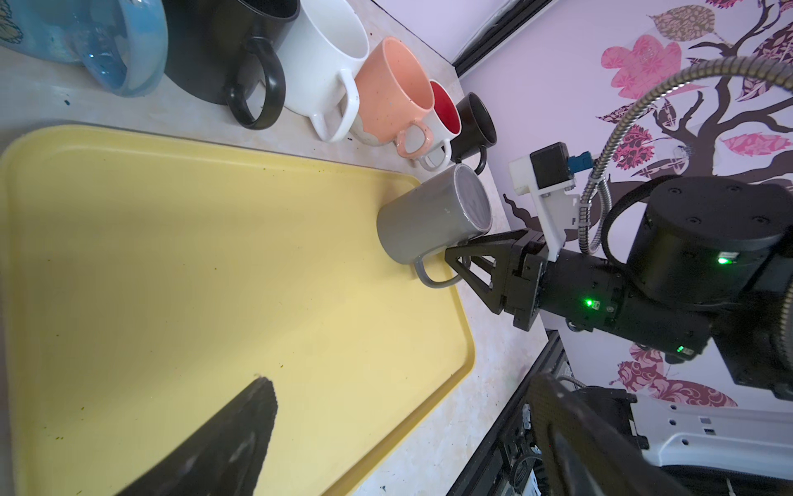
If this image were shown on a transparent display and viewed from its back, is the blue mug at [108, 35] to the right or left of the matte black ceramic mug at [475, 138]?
right
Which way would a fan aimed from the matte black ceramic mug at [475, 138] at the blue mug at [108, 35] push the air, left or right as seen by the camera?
left
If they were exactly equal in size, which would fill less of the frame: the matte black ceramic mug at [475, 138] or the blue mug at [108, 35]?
the matte black ceramic mug
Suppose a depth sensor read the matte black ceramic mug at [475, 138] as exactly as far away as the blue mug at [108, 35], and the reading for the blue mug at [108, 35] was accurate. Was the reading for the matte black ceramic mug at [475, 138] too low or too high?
too low
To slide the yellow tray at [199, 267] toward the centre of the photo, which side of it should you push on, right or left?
left
